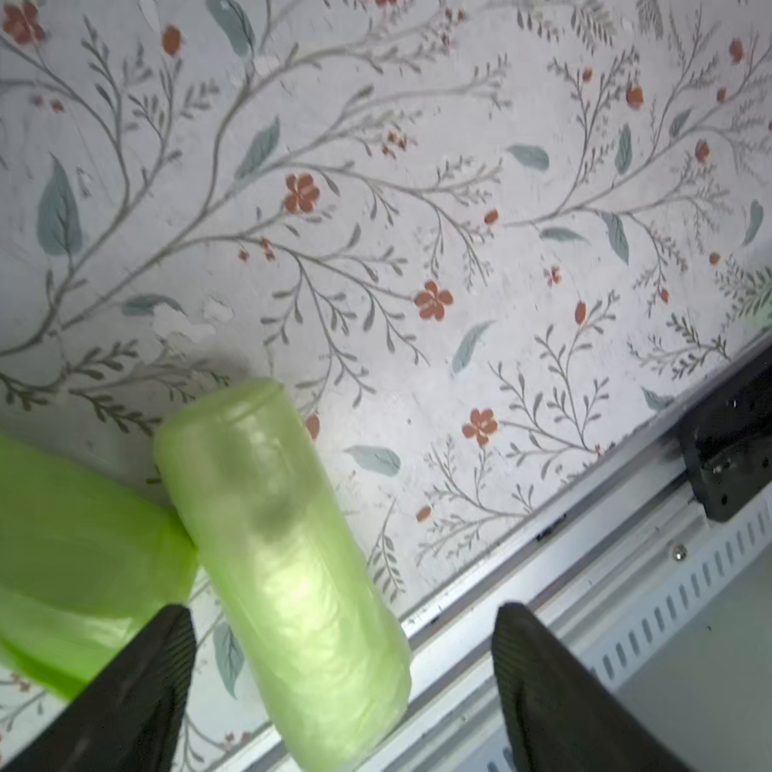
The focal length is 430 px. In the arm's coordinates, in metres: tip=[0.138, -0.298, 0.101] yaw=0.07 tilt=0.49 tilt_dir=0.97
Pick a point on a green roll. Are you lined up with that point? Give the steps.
Green roll: pixel (313, 623)
Spot straight below the gripper: (306, 532)
Gap right in the picture ≈ 0.002 m
Gap up in the picture ≈ -0.029 m
Picture right, in the arm's axes = (cos(yaw), sin(yaw)) = (cos(0.07), sin(0.07)) = (0.998, 0.070)
Picture up, in the arm's axes = (-sin(yaw), cos(yaw)) = (-0.070, 0.998)
Move = gap right × picture right + gap up × picture up = 0.002 × (0.998, 0.070) + (-0.029) × (-0.070, 0.998) = (0.004, -0.029) m
New position = tip + move = (0.138, -0.298) + (0.004, -0.029) = (0.142, -0.327) m
Distance to move = √(0.004² + (-0.029)²) = 0.029 m
Lined up (within 0.02 m)? 0.029 ≥ 0.02, so no
